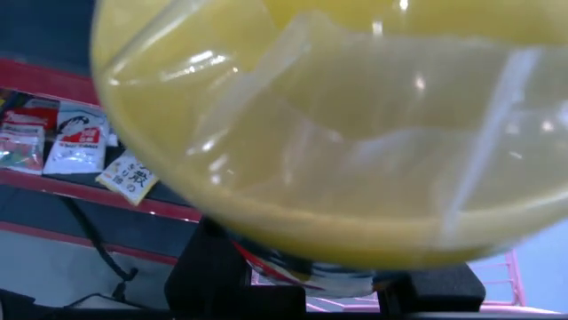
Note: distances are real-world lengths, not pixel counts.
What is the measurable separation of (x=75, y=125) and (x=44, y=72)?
1.452 ft

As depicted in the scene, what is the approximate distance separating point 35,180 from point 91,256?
0.49 m

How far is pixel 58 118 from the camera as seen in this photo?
741mm

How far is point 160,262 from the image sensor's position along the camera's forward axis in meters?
1.10

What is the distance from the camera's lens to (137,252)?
1.05 meters

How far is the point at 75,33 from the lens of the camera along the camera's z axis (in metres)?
0.40

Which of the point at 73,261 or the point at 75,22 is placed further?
the point at 73,261

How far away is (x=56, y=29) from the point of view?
39.6 centimetres

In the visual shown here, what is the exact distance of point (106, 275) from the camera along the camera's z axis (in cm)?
107.0

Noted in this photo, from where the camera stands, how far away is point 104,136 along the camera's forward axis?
74.4 centimetres

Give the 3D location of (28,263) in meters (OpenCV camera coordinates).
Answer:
(-0.911, 0.371, 1.052)

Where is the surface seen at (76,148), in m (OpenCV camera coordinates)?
(-0.510, -0.032, 0.725)

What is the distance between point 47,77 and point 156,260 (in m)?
0.85

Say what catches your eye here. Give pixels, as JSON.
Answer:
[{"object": "yellow-lidded can", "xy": [336, 132]}]

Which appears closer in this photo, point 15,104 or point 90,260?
point 15,104

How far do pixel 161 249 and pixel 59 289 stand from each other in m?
0.38

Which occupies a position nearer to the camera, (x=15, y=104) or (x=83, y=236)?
(x=15, y=104)

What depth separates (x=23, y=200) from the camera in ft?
3.46
